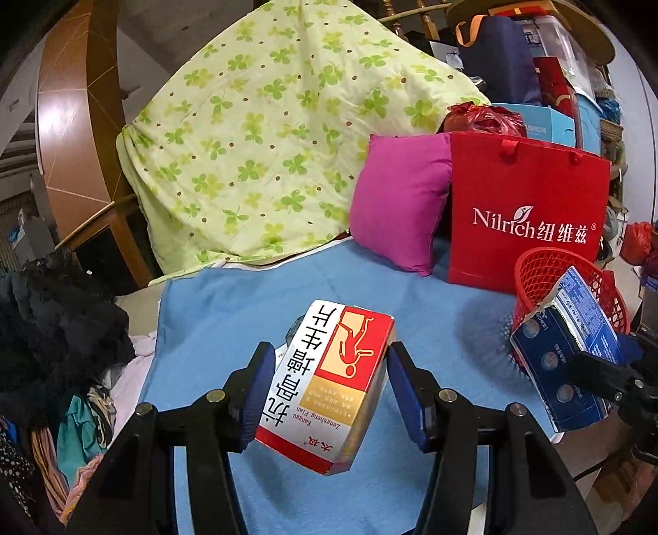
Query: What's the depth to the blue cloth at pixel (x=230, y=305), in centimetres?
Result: around 68.1 centimetres
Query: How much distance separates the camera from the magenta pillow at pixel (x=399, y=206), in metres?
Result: around 0.580 metres
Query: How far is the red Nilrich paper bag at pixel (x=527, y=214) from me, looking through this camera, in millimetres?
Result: around 324 millimetres
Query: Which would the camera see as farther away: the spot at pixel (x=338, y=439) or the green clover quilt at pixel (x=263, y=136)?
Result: the green clover quilt at pixel (x=263, y=136)
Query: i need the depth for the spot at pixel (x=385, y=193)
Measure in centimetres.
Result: around 62.4 centimetres
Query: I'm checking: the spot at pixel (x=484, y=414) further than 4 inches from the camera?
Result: no
